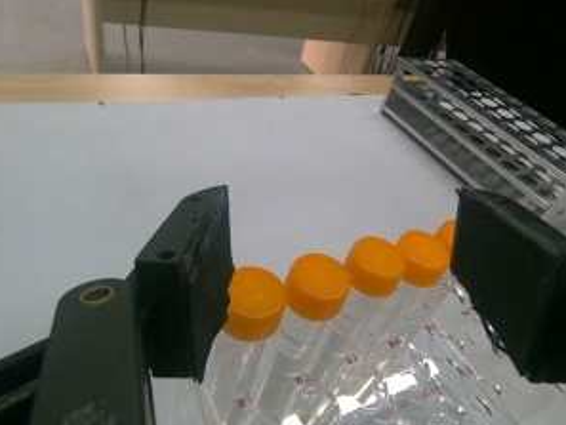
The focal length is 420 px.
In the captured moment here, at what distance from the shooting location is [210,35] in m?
2.454

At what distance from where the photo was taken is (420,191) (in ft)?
1.348

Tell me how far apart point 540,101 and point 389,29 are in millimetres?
839

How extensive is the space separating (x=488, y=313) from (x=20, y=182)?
1.064 feet

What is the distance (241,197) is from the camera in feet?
1.139

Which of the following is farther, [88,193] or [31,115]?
[31,115]

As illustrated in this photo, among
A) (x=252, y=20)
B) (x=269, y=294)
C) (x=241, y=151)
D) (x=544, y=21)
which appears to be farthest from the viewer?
(x=252, y=20)

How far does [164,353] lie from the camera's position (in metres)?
0.076

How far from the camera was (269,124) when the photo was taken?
1.464 ft

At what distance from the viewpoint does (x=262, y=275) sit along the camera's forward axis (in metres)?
0.130

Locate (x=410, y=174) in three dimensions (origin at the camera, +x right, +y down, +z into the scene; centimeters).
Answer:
(13.5, -4.0, 43.2)

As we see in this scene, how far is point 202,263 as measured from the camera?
0.258 ft

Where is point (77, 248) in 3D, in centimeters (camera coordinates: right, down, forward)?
(-13.3, 2.4, 27.4)

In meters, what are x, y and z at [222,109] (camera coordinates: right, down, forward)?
(-0.065, -0.111, 0.450)

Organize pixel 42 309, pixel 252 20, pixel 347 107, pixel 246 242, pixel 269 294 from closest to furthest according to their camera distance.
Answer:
1. pixel 269 294
2. pixel 42 309
3. pixel 246 242
4. pixel 347 107
5. pixel 252 20

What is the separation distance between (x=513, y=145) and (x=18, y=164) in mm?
423

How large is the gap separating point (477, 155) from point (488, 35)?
121.8 cm

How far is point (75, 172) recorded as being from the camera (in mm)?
328

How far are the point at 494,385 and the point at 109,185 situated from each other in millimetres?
302

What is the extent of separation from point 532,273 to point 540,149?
14.06 inches

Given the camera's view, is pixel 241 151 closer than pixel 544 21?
Yes

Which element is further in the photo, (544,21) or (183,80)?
(544,21)

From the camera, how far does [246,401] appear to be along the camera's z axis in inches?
6.22
